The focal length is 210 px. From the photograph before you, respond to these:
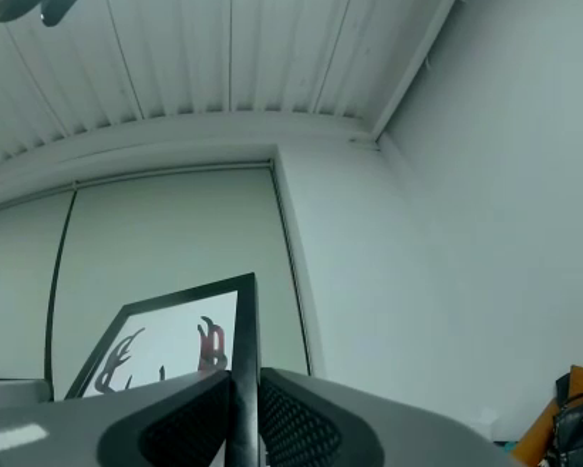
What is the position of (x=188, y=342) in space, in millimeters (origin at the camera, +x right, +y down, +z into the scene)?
(-67, 72, 119)

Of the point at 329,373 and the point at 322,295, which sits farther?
the point at 322,295

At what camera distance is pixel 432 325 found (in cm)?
119.5

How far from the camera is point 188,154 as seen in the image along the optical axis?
150.5 cm

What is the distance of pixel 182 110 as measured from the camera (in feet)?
4.803

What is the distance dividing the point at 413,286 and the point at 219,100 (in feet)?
6.192

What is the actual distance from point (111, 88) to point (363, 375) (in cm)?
242.6

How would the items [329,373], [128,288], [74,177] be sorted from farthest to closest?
[74,177] > [128,288] > [329,373]

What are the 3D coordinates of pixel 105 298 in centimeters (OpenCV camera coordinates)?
(-114.9, 38.2, 98.7)

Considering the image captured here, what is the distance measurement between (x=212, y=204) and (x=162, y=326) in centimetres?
146.7

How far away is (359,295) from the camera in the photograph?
1.178 metres

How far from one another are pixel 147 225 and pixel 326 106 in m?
1.713

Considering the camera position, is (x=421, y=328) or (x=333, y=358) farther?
(x=421, y=328)

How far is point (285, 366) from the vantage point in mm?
1077

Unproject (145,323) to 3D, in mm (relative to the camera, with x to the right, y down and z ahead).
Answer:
(-113, 70, 133)

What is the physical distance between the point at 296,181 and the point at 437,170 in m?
1.009

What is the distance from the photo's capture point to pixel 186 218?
138.7 cm

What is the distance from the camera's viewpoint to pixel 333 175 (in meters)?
1.598

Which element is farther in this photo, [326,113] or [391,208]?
[326,113]

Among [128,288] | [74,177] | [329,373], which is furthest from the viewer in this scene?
[74,177]

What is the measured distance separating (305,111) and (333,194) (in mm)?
833

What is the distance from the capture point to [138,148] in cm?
132.7

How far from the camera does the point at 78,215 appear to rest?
1195mm
